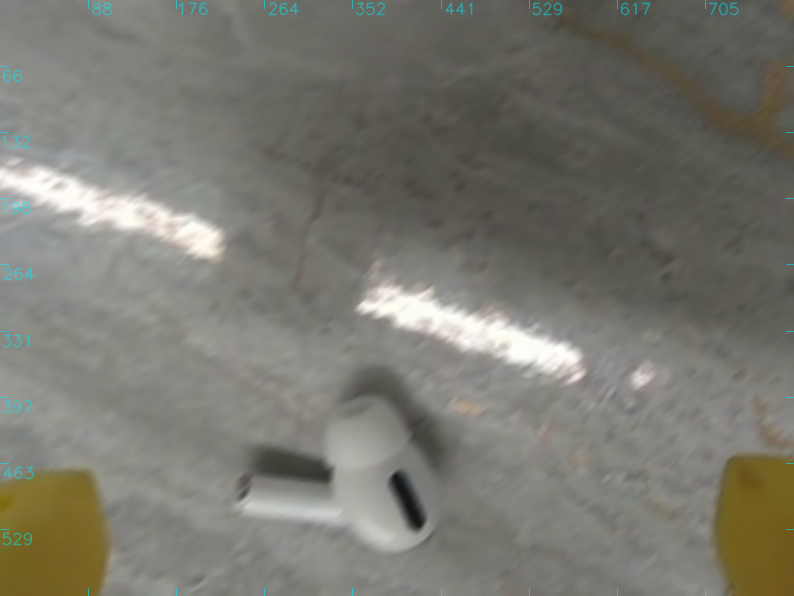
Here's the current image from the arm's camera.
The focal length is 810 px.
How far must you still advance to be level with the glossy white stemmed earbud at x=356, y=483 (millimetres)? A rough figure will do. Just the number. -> 20
